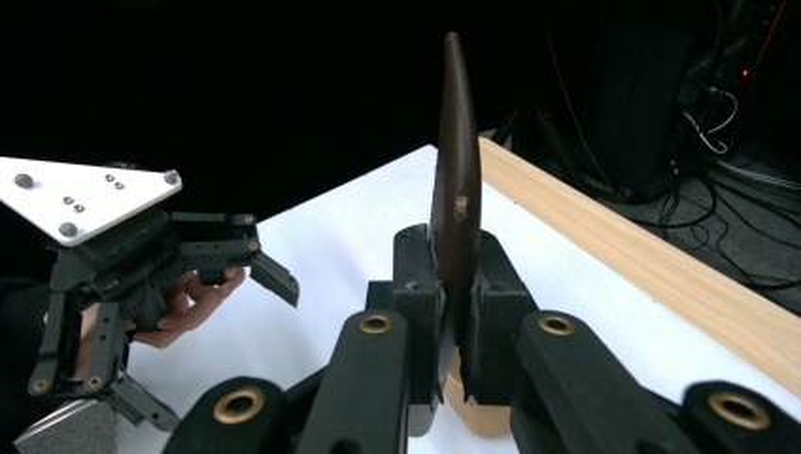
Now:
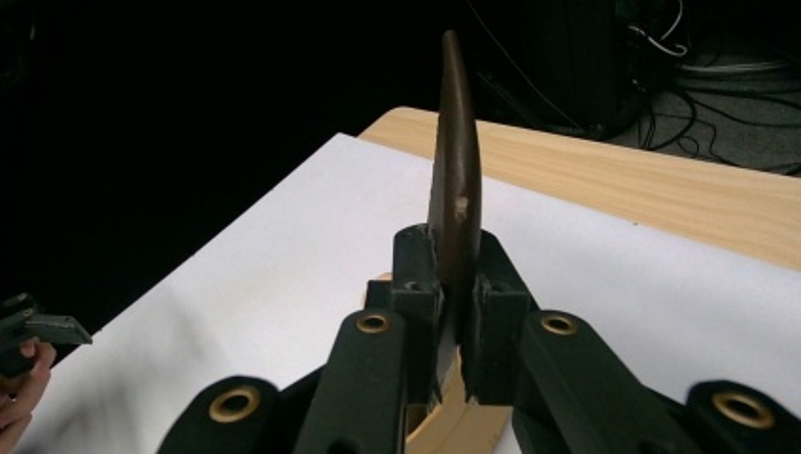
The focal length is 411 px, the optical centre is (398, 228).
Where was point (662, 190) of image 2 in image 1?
[679, 281]
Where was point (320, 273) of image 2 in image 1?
hidden
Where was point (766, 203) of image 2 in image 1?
[748, 314]
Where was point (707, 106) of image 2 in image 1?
[727, 204]
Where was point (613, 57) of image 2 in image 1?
[661, 136]
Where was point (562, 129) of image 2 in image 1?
[593, 182]
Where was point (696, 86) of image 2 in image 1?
[723, 182]
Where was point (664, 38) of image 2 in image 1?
[710, 133]
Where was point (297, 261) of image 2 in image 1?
[385, 244]
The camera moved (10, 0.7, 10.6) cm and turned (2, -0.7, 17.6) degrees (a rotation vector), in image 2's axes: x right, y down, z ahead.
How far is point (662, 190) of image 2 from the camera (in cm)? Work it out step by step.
Same point in image 1: (679, 281)
Lens distortion: small
Without the rotation = (679, 281) rotated by (-2, 0.7, -17.6) degrees = (692, 207)
Disparity in x = 692 - 662 = 30 px
Pixels from centre = 692 - 398 = 294 px
Depth = (focal length * move right - pixels from centre * move ahead) / disparity = (411 * 10 - 294 * 10.6) / 30 = (4110 - 3116.4) / 30 = 993.6 / 30 = 33.1 cm
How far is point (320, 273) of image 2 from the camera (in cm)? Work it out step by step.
Same point in image 1: hidden, so can't triangulate
Depth by eye ≈ 38.2 cm
